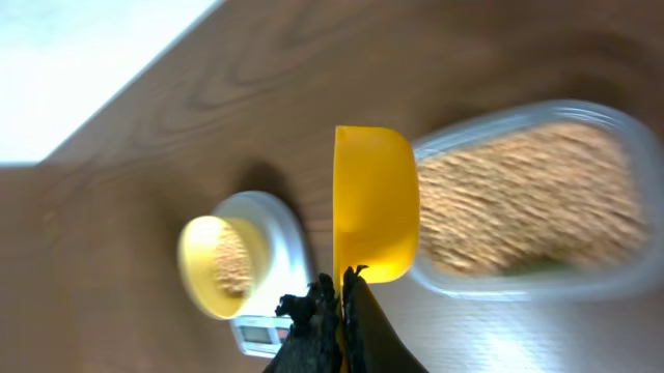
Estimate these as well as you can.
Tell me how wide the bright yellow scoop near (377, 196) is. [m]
0.030 metres
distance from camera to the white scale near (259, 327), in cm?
44.4 centimetres
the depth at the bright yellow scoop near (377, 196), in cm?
11.3 centimetres
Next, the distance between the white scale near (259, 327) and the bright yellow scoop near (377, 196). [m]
0.394 metres
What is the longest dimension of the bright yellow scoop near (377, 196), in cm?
5.6 centimetres
